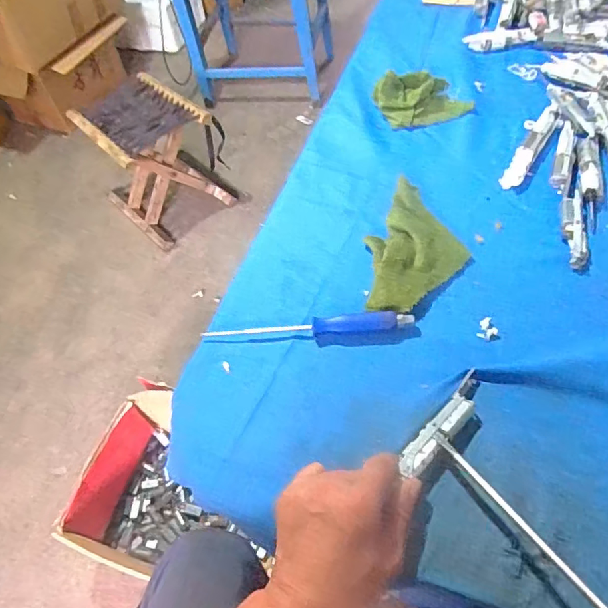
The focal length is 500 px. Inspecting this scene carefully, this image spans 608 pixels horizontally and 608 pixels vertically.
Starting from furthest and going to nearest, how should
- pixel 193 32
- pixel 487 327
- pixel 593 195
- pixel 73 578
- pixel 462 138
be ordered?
pixel 193 32, pixel 73 578, pixel 462 138, pixel 593 195, pixel 487 327

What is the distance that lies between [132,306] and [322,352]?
988mm

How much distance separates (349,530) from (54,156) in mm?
1772

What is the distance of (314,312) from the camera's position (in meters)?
0.477

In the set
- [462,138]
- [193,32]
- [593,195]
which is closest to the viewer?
[593,195]

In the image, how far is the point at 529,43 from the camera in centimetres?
68.9

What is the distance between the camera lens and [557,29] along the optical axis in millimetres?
689

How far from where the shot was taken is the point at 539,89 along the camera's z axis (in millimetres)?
622

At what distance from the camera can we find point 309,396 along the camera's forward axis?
1.391 ft

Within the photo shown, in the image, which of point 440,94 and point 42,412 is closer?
point 440,94

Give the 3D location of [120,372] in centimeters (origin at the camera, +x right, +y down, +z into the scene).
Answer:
(-44.6, 16.8, 121.4)

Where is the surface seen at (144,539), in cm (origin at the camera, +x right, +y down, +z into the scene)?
(-30.4, 45.0, 95.1)

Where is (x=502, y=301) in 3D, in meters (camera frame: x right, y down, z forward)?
(0.182, -0.002, 0.458)

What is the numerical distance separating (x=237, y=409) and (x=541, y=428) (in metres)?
0.244

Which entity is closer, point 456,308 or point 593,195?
point 456,308

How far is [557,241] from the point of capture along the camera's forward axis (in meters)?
0.489

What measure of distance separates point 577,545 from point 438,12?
2.514 feet

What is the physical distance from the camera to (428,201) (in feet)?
1.787

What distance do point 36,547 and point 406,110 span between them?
1.063m

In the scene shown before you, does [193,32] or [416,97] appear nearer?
[416,97]

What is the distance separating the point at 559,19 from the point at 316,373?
24.70 inches

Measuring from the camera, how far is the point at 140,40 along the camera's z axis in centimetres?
208.3

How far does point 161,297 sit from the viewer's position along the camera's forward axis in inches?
52.97
